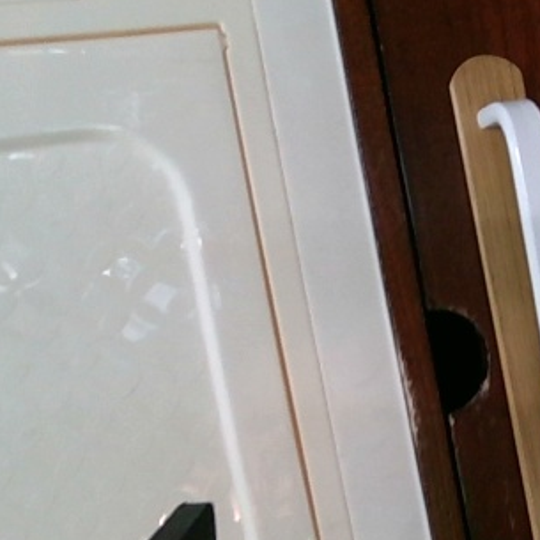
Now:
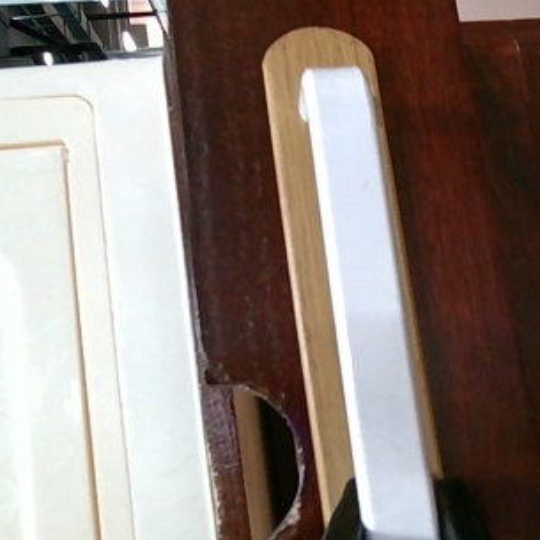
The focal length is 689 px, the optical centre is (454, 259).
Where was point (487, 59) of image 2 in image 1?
out of view
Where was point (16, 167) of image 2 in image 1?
[172, 55]
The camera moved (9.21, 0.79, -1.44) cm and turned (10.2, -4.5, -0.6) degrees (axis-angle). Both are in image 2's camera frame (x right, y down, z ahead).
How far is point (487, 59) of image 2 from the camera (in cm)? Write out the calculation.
Match in image 1: out of view, so can't triangulate
Depth by eye ≈ 30.2 cm
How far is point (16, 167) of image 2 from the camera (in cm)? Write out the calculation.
Match in image 1: (172, 55)
Lens distortion: small
Without the rotation = (172, 55) rotated by (-10.2, 4.5, 0.6) degrees = (243, 184)
Shift in x = 243 - 16 = 227 px
Pixels from centre = 243 - 454 = -211 px
Depth = (focal length · move right - pixels from centre · move ahead) / shift = (689 · 9.21 - (-211) · (-1.44)) / 227 = (6345.69 - 303.84) / 227 = 6041.85 / 227 = 26.6 cm
